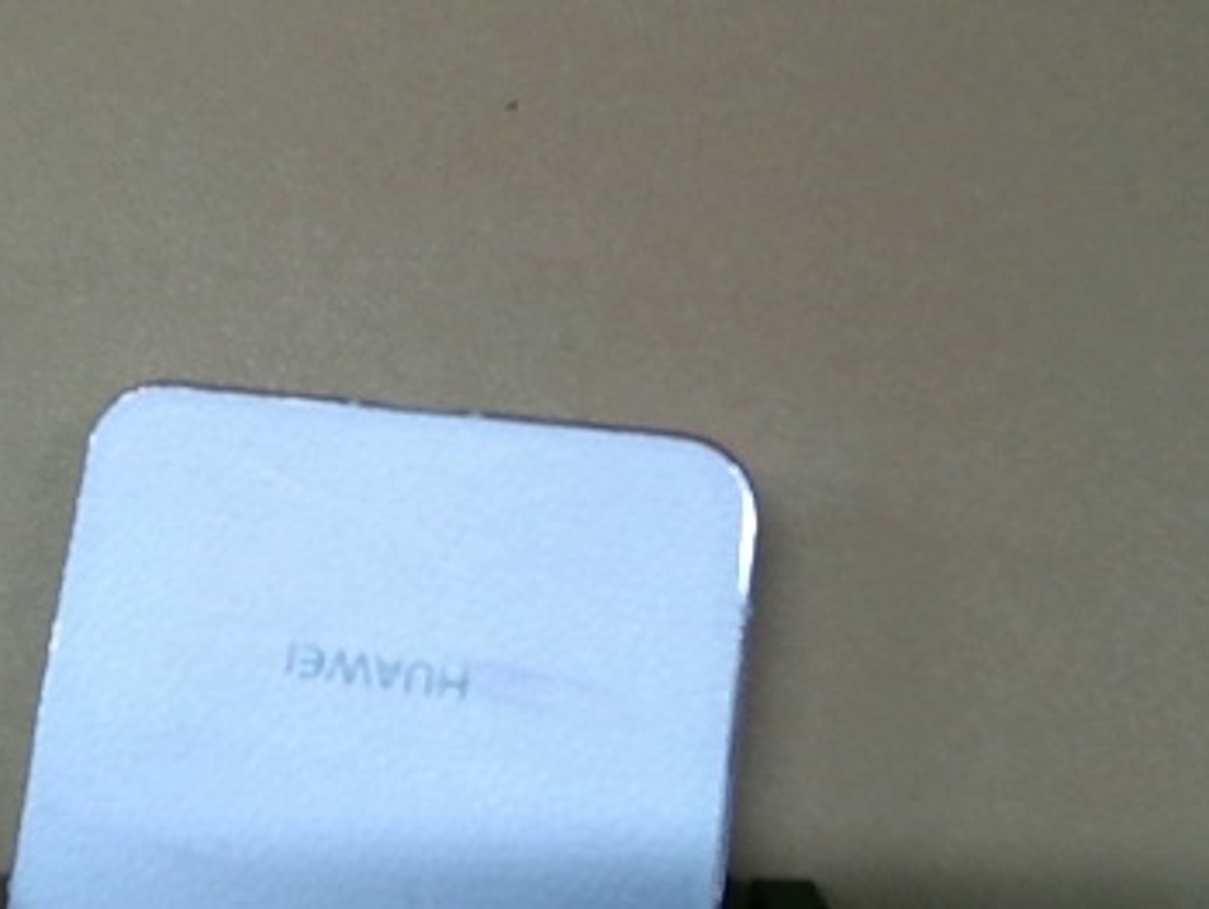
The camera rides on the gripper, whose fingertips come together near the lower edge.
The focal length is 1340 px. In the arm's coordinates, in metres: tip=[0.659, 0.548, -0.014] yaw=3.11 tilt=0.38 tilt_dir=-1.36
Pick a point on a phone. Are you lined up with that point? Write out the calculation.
Phone: at (381, 762)
Where the gripper would land: (369, 906)
Gap right in the picture ≈ 0.005 m
Gap up in the picture ≈ 0.017 m
Picture right, in the arm's axes = (cos(yaw), sin(yaw)) = (cos(3.11), sin(3.11)) = (-1.000, 0.032)
Picture up, in the arm's axes = (-sin(yaw), cos(yaw)) = (-0.032, -1.000)
Move = gap right × picture right + gap up × picture up = 0.005 × (-1.000, 0.032) + 0.017 × (-0.032, -1.000) = (-0.006, -0.017) m
New position = tip + move = (0.659, 0.548) + (-0.006, -0.017) = (0.653, 0.531) m
Distance to move = √((-0.006)² + (-0.017)²) = 0.018 m
Lined up (within 0.02 m)? 0.018 < 0.02, so yes
